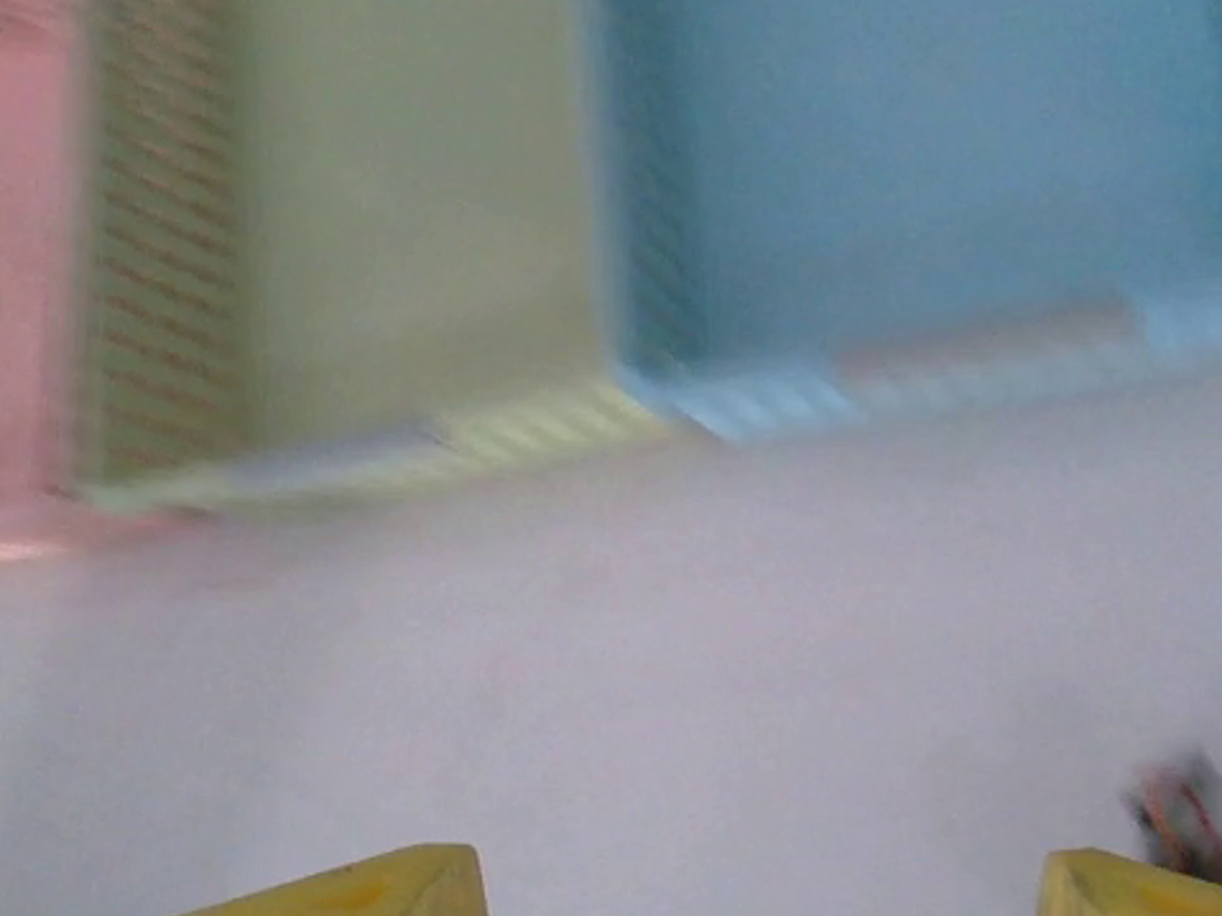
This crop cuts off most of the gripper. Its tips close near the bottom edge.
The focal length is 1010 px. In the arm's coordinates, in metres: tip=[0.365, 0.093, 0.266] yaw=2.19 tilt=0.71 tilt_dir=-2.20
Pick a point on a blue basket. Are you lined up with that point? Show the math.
Blue basket: at (924, 167)
Where the gripper would land if lowered straight down: (955, 783)
Error right in the picture ≈ -0.001 m
Error up in the picture ≈ 0.216 m
Picture right, in the arm's axes = (cos(yaw), sin(yaw)) = (cos(2.19), sin(2.19)) = (-0.580, 0.814)
Picture up, in the arm's axes = (-sin(yaw), cos(yaw)) = (-0.814, -0.580)
Move = error right * picture right + error up * picture up = -0.001 * (-0.580, 0.814) + 0.216 * (-0.814, -0.580) = (-0.175, -0.126) m
Goal = tip + move = (0.365, 0.093) + (-0.175, -0.126) = (0.190, -0.033) m
Length of the move = sqrt((-0.175)^2 + (-0.126)^2) = 0.216 m
Lined up (within 0.02 m)? 0.216 >= 0.02, so no
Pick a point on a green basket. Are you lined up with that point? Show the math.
Green basket: at (335, 292)
Where the gripper would land if lowered straight down: (955, 783)
Error right in the picture ≈ -0.253 m
Error up in the picture ≈ 0.201 m
Picture right, in the arm's axes = (cos(yaw), sin(yaw)) = (cos(2.19), sin(2.19)) = (-0.580, 0.814)
Picture up, in the arm's axes = (-sin(yaw), cos(yaw)) = (-0.814, -0.580)
Move = error right * picture right + error up * picture up = -0.253 * (-0.580, 0.814) + 0.201 * (-0.814, -0.580) = (-0.017, -0.323) m
Goal = tip + move = (0.365, 0.093) + (-0.017, -0.323) = (0.348, -0.230) m
Length of the move = sqrt((-0.017)^2 + (-0.323)^2) = 0.323 m
Lined up (within 0.02 m)? 0.323 >= 0.02, so no
